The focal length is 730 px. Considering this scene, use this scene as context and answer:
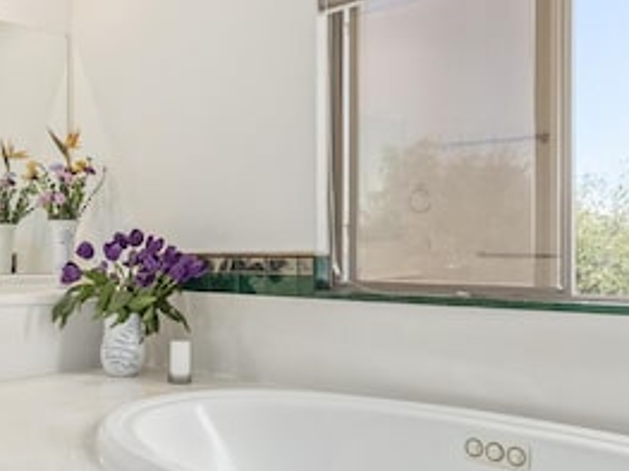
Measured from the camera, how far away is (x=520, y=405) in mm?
1984

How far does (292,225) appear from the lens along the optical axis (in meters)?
2.45

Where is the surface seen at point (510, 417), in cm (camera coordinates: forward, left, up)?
(187, -46, -44)

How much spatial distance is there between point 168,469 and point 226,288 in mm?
1354

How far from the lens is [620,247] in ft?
6.41

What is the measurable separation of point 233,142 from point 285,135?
232mm

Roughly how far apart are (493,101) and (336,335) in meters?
0.82

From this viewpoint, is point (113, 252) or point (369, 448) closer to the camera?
point (369, 448)

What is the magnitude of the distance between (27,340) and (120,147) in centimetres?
91

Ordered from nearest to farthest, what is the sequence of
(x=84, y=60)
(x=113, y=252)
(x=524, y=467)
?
1. (x=524, y=467)
2. (x=113, y=252)
3. (x=84, y=60)

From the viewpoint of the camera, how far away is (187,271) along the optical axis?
2516 mm

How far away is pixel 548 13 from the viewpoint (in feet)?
6.75

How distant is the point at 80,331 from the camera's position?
2.68m

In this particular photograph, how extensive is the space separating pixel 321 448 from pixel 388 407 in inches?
8.5

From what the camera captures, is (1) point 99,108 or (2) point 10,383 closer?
(2) point 10,383

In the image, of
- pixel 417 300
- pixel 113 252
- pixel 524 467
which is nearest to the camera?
pixel 524 467

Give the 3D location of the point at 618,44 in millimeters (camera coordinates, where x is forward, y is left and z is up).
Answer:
(1964, -715, 462)

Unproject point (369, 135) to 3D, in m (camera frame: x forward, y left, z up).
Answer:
(2.38, -0.15, 0.31)

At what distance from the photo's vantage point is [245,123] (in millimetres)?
2562

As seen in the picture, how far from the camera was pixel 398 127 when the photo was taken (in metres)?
2.33

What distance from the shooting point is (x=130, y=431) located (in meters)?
1.56

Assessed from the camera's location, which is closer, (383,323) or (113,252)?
(383,323)

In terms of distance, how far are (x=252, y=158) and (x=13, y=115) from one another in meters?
1.15
